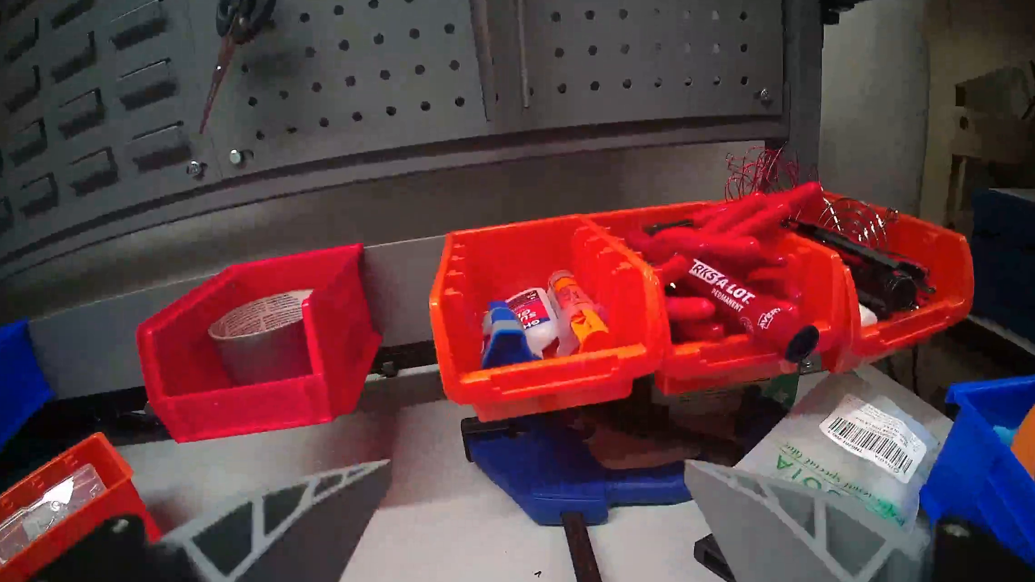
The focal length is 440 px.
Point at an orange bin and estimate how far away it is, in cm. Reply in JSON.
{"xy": [494, 262], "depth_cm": 33.4}
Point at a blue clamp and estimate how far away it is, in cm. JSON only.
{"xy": [539, 460], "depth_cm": 29.2}
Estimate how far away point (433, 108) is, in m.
0.312
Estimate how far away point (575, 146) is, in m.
0.341
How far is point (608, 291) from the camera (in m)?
0.241
